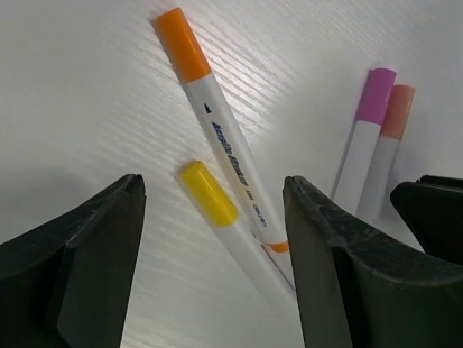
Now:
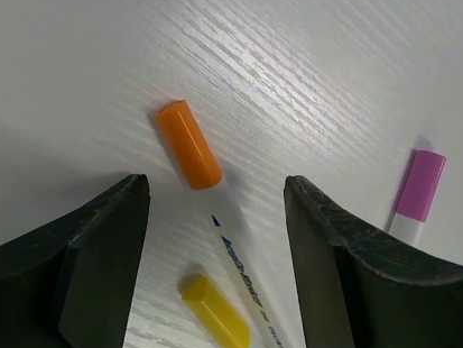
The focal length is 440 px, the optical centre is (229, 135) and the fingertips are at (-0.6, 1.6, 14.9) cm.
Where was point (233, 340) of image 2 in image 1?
[223, 210]
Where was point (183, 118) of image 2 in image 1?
[178, 20]
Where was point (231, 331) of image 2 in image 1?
[220, 202]
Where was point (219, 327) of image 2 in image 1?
[211, 198]
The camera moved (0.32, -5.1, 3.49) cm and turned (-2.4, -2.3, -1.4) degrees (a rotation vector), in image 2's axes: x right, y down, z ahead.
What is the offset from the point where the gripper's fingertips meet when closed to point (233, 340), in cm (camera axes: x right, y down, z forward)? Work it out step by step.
In image 1: (223, 210)
Lens distortion: small
With the camera's turn undone = (223, 210) rotated by (2.4, 2.3, 1.4) degrees = (239, 191)
Parallax in y = 191 − 340 = -149 px
Pixels from centre = 191 − 135 = 56 px
Depth = (focal length × move down − pixels from centre × move ahead) ÷ parallax = (440 × (-5.1) − 56 × 3.49) ÷ (-149) = (-2244 − 195.44) ÷ (-149) = -2439.44 ÷ (-149) = 16.4 cm
Right of the camera = (x − centre x) × depth ÷ focal length = (233 − 229) × 16.4 ÷ 440 = 0.1 cm
Down from the camera = (y − centre y) × depth ÷ focal length = (340 − 135) × 16.4 ÷ 440 = 7.6 cm
From the fingertips = (right, down, depth) − fingertips = (0.1, 7.6, 16.4) − (-0.6, 1.6, 14.9) = (0.7, 6.0, 1.5) cm
Between the fingers? no
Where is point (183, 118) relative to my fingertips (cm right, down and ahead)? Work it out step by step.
In image 1: (178, 20)
Lens distortion: small
With the camera's turn undone = (178, 20) rotated by (2.4, 2.3, 1.4) degrees = (198, 0)
Parallax in y = 0 − 118 = -118 px
Pixels from centre = 0 − 135 = -135 px
Depth = (focal length × move down − pixels from centre × move ahead) ÷ parallax = (440 × (-5.1) − (-135) × 3.49) ÷ (-118) = (-2244 − (-471.15)) ÷ (-118) = -1772.85 ÷ (-118) = 15.0 cm
Right of the camera = (x − centre x) × depth ÷ focal length = (183 − 229) × 15.0 ÷ 440 = -1.6 cm
Down from the camera = (y − centre y) × depth ÷ focal length = (118 − 135) × 15.0 ÷ 440 = -0.6 cm
From the fingertips = (right, down, depth) − fingertips = (-1.6, -0.6, 15.0) − (-0.6, 1.6, 14.9) = (-1.0, -2.2, 0.1) cm
Between the fingers? no
